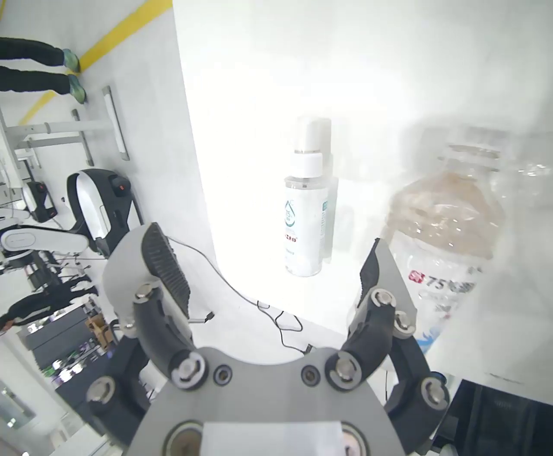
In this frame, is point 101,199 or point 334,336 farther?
point 101,199

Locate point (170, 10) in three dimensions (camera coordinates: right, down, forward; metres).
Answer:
(-0.465, -1.030, 0.878)

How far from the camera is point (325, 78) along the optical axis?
161 millimetres

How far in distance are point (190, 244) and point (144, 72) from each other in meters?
1.06

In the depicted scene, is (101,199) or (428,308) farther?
(101,199)

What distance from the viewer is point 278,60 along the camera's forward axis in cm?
17.3

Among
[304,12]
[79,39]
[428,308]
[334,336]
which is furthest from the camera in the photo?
[79,39]

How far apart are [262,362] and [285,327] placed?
1.804 ft

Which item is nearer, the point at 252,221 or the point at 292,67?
the point at 292,67

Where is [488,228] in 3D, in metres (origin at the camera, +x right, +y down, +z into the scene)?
(0.119, -0.001, 0.104)

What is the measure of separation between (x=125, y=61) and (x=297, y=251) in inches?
64.56

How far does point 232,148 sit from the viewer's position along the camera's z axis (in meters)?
0.23

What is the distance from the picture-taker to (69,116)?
67.73 inches

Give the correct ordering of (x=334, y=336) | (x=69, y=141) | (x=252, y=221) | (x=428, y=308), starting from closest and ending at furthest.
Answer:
(x=428, y=308)
(x=252, y=221)
(x=334, y=336)
(x=69, y=141)

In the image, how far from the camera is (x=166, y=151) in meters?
1.23

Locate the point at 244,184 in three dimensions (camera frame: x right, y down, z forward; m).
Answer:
(-0.029, -0.054, 0.244)

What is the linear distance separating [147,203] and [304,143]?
1.70 meters

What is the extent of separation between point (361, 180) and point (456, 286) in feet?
0.34

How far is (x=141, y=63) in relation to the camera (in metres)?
1.08

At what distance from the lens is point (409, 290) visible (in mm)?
128

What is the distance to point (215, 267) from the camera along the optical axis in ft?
4.59

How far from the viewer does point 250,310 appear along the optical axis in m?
1.38

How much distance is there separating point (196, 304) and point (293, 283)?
5.587 feet
